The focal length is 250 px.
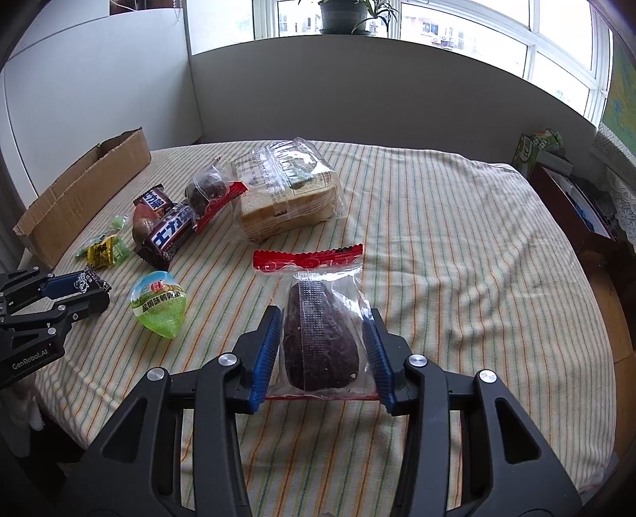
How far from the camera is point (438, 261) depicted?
0.561 feet

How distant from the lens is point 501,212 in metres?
0.208

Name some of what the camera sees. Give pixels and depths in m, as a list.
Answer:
- bagged dark cake [320,338]: 0.094 m

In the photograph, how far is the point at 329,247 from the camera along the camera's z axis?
0.605ft

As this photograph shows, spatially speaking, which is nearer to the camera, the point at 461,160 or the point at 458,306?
the point at 458,306

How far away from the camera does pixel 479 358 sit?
116mm

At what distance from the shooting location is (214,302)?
0.151 meters

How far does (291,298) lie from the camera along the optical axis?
10.5 cm

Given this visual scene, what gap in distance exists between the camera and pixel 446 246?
0.598 ft

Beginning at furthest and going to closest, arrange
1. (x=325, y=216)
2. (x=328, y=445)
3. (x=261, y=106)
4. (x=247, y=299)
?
(x=261, y=106), (x=325, y=216), (x=247, y=299), (x=328, y=445)

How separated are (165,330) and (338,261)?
4.34 inches

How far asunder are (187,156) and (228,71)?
19.62 inches

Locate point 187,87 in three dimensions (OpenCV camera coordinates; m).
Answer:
(-0.436, -0.539, 0.586)

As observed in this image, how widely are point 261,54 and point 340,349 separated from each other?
77.5 cm

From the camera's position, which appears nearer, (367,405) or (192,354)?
(367,405)

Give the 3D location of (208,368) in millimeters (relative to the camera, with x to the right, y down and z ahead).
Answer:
(-37, 38, 69)

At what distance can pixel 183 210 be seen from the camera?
0.642ft

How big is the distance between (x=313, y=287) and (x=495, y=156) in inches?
33.20
